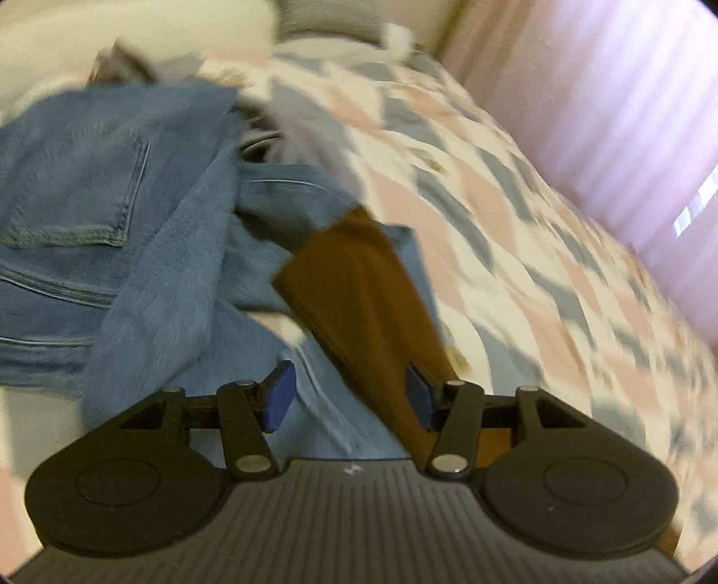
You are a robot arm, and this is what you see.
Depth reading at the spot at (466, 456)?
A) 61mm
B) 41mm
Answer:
A
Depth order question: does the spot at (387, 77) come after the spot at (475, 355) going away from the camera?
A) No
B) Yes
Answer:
B
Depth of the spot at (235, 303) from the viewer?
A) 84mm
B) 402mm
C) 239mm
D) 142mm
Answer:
C
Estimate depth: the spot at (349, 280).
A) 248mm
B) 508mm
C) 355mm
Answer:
A
